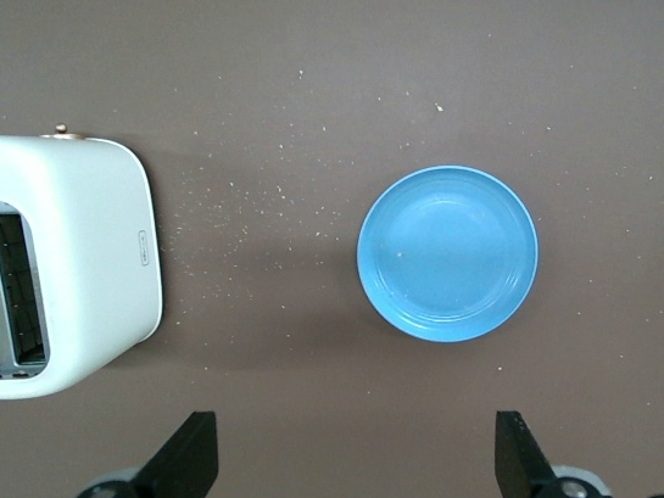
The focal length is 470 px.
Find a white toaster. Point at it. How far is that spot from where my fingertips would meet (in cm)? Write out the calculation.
Where the fingertips would meet: at (358, 420), depth ≈ 16.4 cm
White toaster: at (76, 255), depth ≈ 39.1 cm
Ahead = object depth - fingertip depth = 39.1 - 16.4 = 22.7 cm
Right of the fingertips ≈ -25.0 cm
Down from the fingertips ≈ -5.2 cm
Total distance = √(ahead² + right² + down²) = √(22.7² + (-25.0)² + (-5.2)²) = 34.2 cm
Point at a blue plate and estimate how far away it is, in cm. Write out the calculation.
Pixel: (447, 249)
Opposite edges: (384, 317), (511, 190)
Size in the image = √((511 - 384)² + (317 - 190)²) = 180 px
Physical size ≈ 19.7 cm
Distance = focal length × physical size / size in the image = 470 × 19.7 / 180 = 51.4 cm
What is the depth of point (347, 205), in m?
0.533
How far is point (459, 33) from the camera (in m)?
0.502
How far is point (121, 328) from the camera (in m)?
0.458
